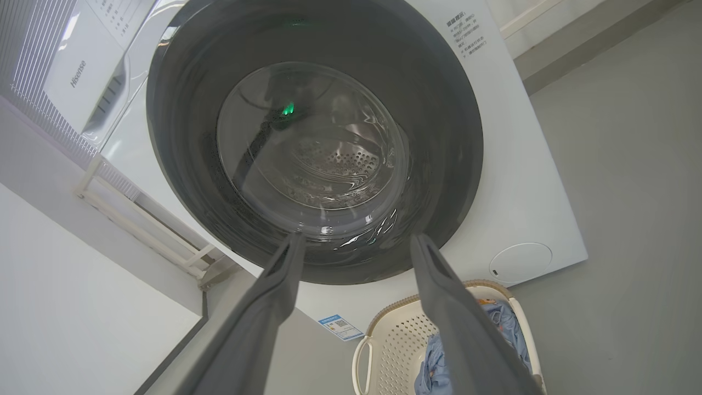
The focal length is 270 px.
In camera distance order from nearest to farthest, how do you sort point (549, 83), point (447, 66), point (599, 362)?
1. point (447, 66)
2. point (599, 362)
3. point (549, 83)

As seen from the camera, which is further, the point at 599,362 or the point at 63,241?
the point at 63,241

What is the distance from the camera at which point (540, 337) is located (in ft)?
1.48

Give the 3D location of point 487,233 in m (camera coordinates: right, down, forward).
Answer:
(0.230, 0.057, 0.449)

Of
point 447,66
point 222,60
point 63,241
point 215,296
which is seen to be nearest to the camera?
point 447,66

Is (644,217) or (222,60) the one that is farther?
(644,217)

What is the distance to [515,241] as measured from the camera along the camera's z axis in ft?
1.49

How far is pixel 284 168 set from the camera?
45.9cm

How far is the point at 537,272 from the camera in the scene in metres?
0.49

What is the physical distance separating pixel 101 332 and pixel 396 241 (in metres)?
1.70

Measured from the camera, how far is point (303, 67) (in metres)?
0.33

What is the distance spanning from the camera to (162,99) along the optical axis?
0.34 metres

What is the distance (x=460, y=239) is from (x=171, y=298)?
5.034ft

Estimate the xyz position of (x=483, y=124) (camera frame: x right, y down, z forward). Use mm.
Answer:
(175, -98, 350)

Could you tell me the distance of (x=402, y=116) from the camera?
336 mm

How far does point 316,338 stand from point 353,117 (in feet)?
2.22

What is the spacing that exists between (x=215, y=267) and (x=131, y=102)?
1.59 m

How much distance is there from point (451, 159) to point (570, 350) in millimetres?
368

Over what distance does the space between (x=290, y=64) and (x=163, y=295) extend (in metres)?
1.52

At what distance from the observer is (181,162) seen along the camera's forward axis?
404mm

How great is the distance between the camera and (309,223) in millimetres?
499

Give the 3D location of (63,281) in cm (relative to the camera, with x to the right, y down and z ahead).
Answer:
(-134.5, 38.3, 119.4)
